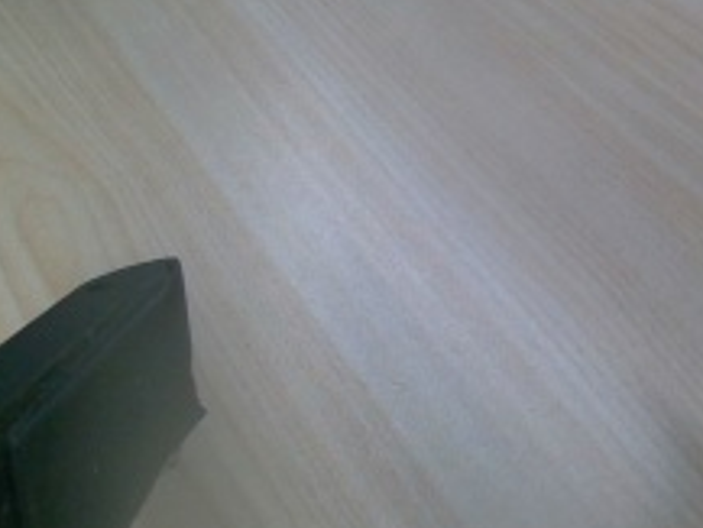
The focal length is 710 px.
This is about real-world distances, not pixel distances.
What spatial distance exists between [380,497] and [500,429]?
0.079ft

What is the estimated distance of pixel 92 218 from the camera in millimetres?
159

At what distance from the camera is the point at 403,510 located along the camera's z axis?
0.122 meters

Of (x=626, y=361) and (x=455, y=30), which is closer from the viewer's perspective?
(x=626, y=361)

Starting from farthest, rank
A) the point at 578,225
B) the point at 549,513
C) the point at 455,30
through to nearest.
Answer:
the point at 455,30
the point at 578,225
the point at 549,513

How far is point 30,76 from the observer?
0.181 meters

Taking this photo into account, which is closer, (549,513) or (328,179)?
(549,513)

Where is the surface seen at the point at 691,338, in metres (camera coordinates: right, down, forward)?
(0.065, 0.014, 0.128)

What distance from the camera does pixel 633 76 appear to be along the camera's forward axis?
0.158 metres

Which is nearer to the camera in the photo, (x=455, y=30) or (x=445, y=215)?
(x=445, y=215)

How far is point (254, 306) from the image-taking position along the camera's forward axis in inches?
5.67

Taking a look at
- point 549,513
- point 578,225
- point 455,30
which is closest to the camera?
point 549,513

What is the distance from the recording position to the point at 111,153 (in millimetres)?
166

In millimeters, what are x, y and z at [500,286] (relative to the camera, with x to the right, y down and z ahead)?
(30, 5, 138)

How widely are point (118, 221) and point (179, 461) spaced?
0.054m

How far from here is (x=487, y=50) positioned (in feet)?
0.547

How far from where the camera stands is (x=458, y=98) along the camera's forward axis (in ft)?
0.528

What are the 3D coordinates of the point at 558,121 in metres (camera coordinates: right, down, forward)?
(0.047, -0.032, 0.154)

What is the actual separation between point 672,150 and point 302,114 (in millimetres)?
84

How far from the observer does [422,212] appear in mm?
148

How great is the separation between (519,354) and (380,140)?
0.191ft

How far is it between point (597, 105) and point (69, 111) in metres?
0.123
